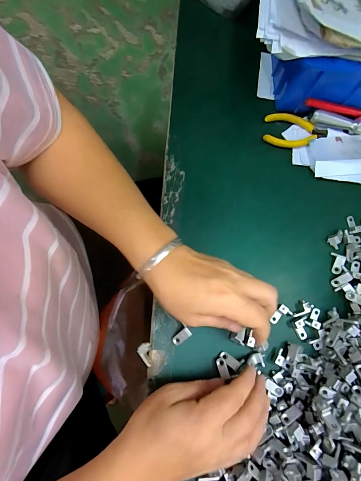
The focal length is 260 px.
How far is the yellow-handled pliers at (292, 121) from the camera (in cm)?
34.9
